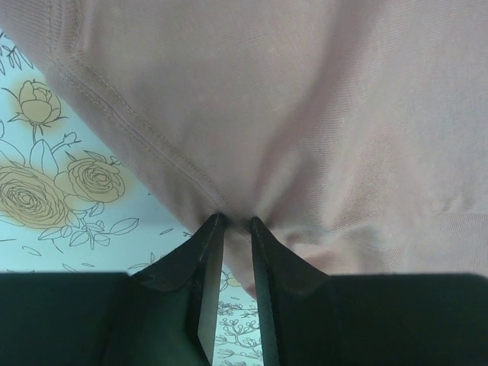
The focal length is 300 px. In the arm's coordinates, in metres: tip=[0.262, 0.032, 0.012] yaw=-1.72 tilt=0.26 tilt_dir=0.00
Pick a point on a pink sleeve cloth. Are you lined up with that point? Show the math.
Pink sleeve cloth: pixel (325, 118)
Where the gripper would land: (235, 218)
Error right in the image: about 0.035 m
Error up in the image: about 0.056 m
Image right, in the arm's axes = (cos(yaw), sin(yaw)) = (cos(-1.72), sin(-1.72)) = (-0.149, -0.989)
Image up, in the arm's axes = (-sin(yaw), cos(yaw)) = (0.989, -0.149)
Move = error right * image right + error up * image up = 0.035 * (-0.149, -0.989) + 0.056 * (0.989, -0.149) = (0.050, -0.043) m
Target = tip + move = (0.262, 0.032) + (0.050, -0.043) = (0.312, -0.011) m
Length of the move = sqrt(0.050^2 + (-0.043)^2) = 0.066 m
Lined up (within 0.02 m)? 0.066 >= 0.02, so no
